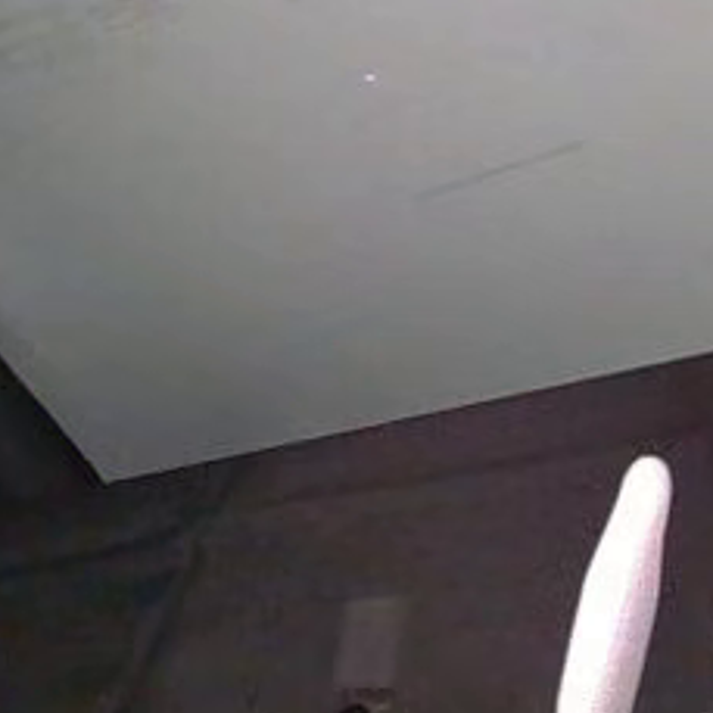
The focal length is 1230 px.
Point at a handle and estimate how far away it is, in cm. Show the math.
Location: (608, 639)
Opposite edges: (561, 668), (640, 685)
Size in the image = √((640 − 561)² + (685 − 668)²) = 81 px
Real size ≈ 1.1 cm
Depth = focal length × real size ÷ size in the image = 1230 × 1.1 ÷ 81 = 16.7 cm
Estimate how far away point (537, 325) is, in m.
0.86
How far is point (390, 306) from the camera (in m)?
0.88
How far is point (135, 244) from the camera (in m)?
0.89
